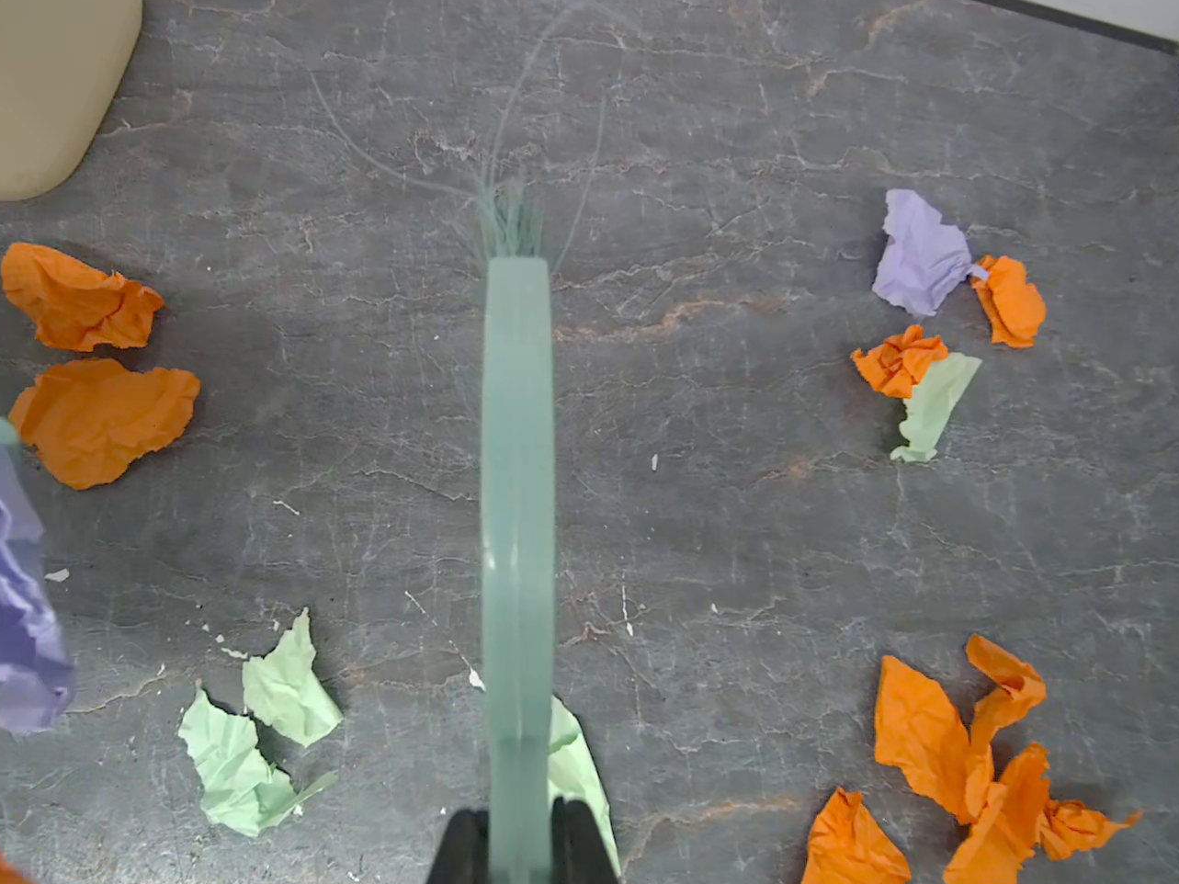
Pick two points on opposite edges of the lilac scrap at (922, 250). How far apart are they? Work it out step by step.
True size ~ 6.0 cm
Edges: (883, 297), (946, 224)
Size in the image = sqrt((946 - 883)**2 + (297 - 224)**2) = 96 px
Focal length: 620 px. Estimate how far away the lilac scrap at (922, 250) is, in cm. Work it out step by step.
Depth = focal length * true size / size in the image = 620 * 6.0 / 96 = 38.8 cm
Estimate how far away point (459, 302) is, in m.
0.367
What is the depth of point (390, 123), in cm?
39.1
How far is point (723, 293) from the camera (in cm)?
38.2
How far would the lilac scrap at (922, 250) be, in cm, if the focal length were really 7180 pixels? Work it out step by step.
Depth = focal length * true size / size in the image = 7180 * 6.0 / 96 = 448.8 cm
